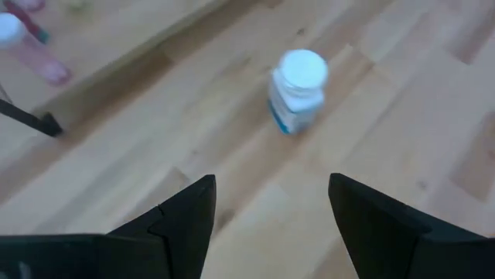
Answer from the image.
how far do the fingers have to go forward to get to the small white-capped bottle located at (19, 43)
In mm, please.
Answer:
About 112 mm.
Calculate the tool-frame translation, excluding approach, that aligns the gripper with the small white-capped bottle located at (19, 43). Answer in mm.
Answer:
191 mm to the left; 62 mm up.
